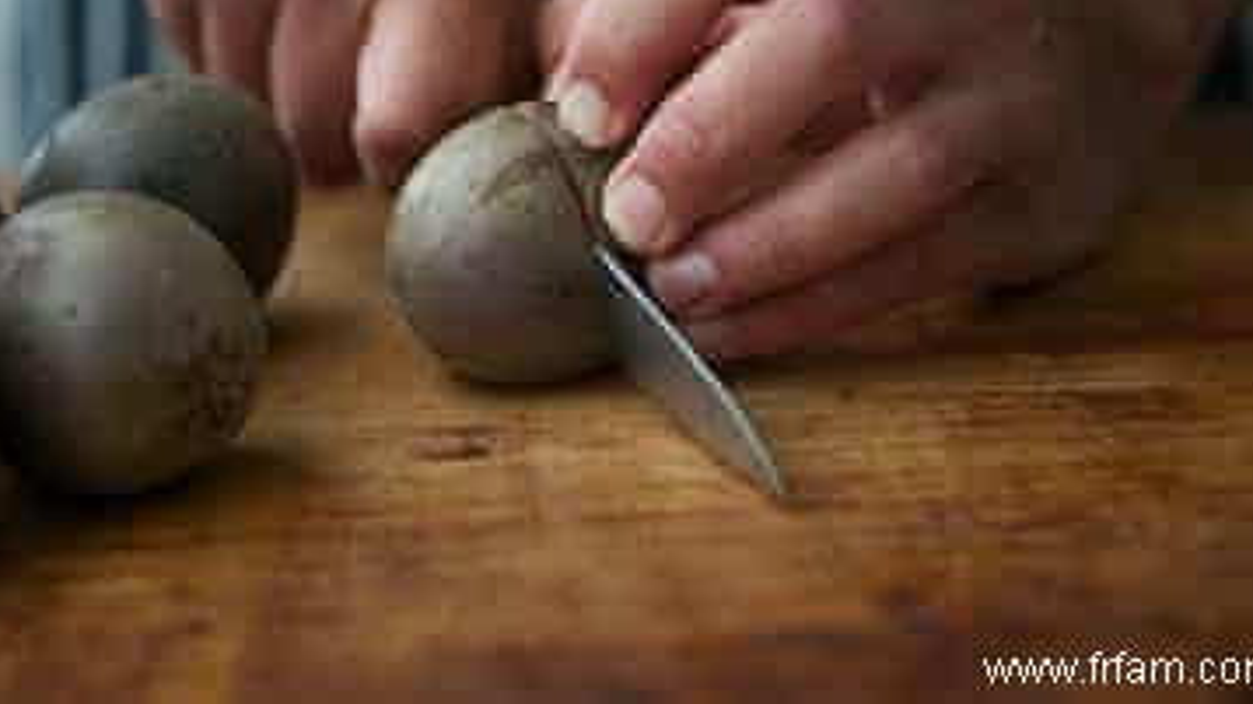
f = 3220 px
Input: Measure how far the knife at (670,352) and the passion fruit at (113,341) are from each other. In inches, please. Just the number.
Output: 4.3
